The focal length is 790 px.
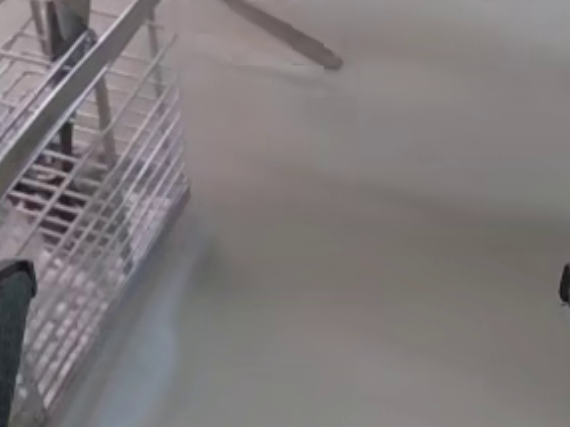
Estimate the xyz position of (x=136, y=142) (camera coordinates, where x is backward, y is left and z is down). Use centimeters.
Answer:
(-31.4, 6.0, -2.9)

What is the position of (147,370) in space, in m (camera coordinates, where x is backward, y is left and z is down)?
(-0.332, 0.059, 0.067)

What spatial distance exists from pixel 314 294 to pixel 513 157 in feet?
0.47

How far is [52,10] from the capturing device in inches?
10.08

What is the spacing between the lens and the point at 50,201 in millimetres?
273

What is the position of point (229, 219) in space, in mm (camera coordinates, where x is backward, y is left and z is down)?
(-390, 28, 3)

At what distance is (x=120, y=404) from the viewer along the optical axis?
32.1cm

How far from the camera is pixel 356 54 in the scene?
0.48 metres

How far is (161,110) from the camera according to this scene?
0.33m

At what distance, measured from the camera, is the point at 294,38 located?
48.9 centimetres

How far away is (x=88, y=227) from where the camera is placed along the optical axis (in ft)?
0.97

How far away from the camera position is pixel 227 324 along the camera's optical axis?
1.147 ft

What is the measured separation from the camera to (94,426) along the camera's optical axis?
0.31 metres
